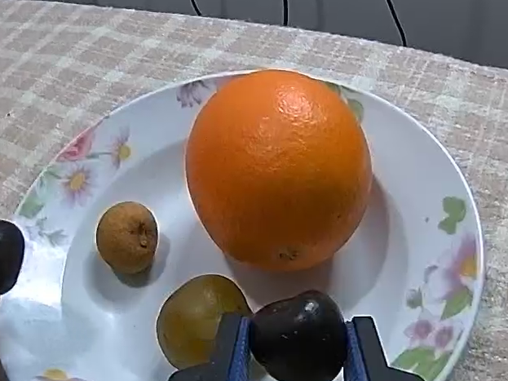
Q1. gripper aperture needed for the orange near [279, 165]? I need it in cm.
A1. 6.0 centimetres

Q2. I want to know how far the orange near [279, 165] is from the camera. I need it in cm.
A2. 14.7 centimetres

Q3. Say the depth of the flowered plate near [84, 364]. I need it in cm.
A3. 15.7 centimetres

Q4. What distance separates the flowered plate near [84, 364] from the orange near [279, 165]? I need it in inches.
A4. 3.8 inches

